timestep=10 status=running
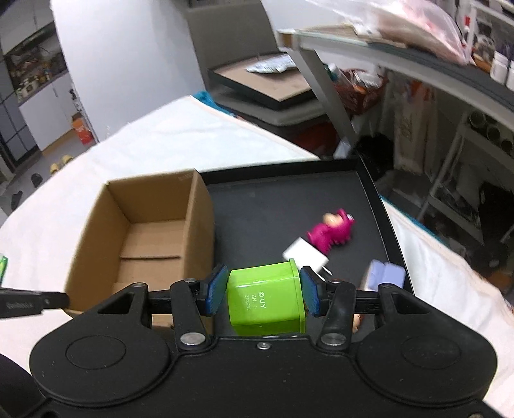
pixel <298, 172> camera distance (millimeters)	379
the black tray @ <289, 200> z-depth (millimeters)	357
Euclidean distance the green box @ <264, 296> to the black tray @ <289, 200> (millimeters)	247
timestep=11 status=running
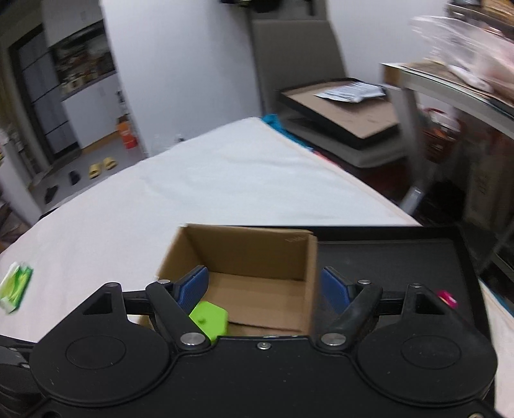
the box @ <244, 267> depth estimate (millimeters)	283
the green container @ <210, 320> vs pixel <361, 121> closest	green container @ <210, 320>
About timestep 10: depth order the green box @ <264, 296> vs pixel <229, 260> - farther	pixel <229, 260>
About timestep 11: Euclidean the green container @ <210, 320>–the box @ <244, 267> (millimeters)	83
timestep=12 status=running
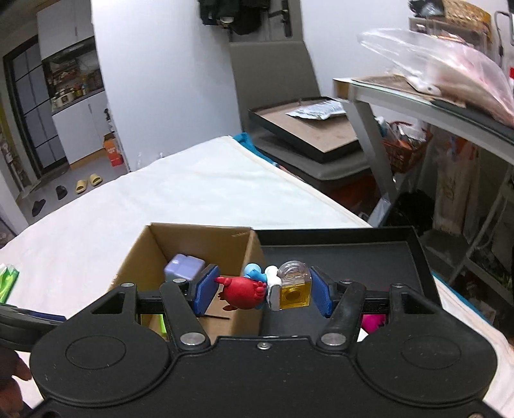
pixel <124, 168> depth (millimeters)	1749
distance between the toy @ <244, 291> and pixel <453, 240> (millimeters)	852
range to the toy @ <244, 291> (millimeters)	122
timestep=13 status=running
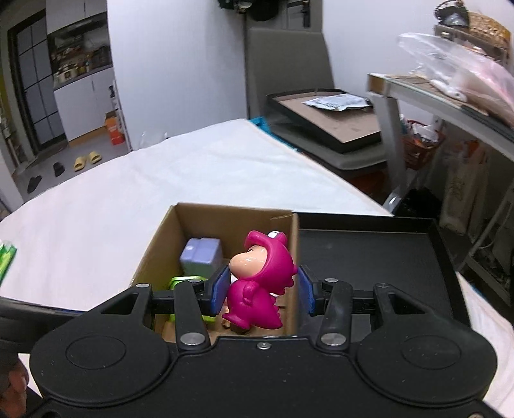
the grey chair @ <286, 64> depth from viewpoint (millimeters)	771
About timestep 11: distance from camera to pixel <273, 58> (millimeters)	689
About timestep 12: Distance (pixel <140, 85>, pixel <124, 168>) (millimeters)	808
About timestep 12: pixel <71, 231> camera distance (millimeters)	457
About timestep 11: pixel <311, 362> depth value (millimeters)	48
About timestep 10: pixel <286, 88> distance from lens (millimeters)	669
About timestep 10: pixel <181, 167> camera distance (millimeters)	451
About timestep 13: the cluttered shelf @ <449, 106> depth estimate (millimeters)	244
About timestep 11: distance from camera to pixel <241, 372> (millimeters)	45
